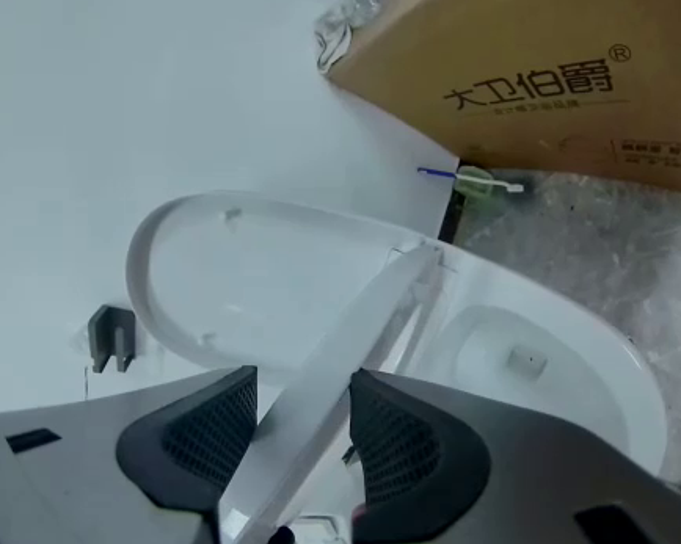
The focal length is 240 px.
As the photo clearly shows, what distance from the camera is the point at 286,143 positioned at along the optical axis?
51.9 cm

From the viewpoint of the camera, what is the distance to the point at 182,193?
45.2 cm

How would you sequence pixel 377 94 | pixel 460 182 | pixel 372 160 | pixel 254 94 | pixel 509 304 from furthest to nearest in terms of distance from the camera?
pixel 460 182, pixel 372 160, pixel 377 94, pixel 254 94, pixel 509 304

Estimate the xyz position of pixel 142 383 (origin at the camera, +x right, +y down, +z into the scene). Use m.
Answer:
(-0.592, 0.358, 0.549)

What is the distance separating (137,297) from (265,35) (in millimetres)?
660

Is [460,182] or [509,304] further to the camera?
[460,182]

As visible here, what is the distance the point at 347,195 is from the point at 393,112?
10.93 inches

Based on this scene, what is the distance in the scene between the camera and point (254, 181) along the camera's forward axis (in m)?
0.518

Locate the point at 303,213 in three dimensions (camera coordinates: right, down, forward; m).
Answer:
(-0.061, -0.098, 0.387)

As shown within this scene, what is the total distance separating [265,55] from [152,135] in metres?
0.329

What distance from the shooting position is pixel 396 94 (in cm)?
48.7

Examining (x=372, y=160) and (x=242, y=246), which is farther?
(x=372, y=160)

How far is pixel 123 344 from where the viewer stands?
0.437 m

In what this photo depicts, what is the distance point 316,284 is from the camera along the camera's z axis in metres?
0.447

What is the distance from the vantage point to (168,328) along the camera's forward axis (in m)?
0.389

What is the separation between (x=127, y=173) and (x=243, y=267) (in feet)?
1.195

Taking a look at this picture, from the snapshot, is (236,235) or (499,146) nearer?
(236,235)

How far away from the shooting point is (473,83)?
0.347 meters

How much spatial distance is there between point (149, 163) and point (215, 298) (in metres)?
0.347

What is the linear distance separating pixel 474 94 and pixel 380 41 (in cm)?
21.6

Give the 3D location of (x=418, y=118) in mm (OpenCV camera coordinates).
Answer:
(227, -423, 578)

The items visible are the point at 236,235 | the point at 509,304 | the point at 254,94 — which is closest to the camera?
the point at 509,304

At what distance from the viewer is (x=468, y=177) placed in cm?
68.9
